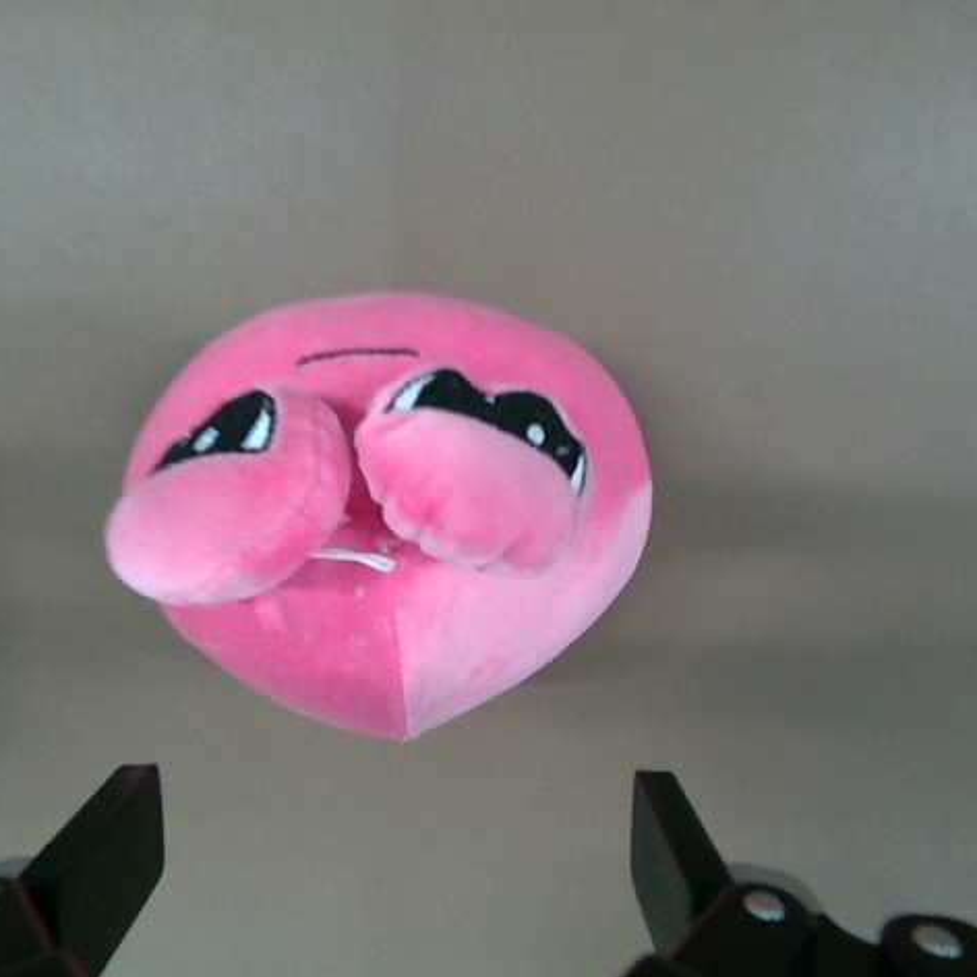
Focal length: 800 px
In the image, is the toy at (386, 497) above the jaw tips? Yes.
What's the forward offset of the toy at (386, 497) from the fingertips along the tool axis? 2.1 centimeters.
